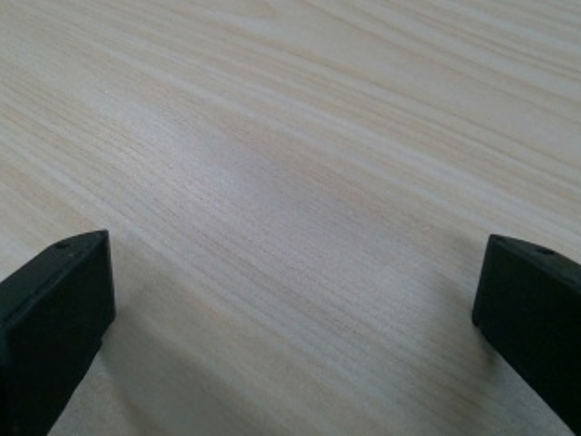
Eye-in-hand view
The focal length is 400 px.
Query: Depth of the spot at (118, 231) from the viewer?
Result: I'd estimate 4.2 in.
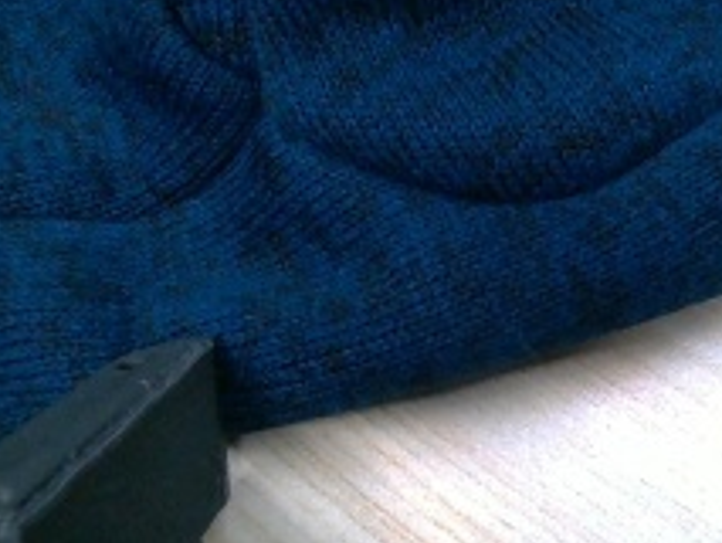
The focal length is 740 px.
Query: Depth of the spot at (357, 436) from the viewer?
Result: I'd estimate 4.1 in.
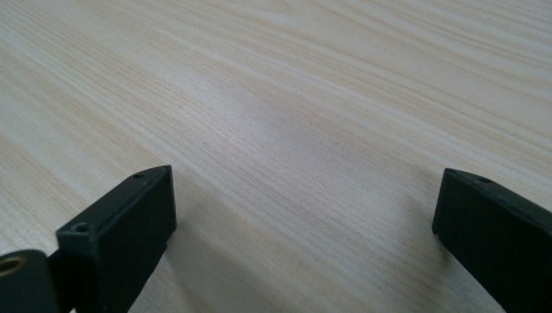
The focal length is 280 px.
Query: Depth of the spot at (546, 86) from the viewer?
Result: I'd estimate 5.1 in.
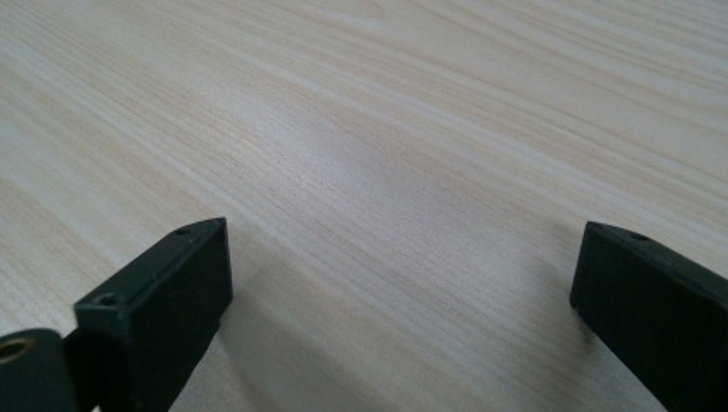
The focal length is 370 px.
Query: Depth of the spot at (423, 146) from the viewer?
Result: I'd estimate 4.8 in.
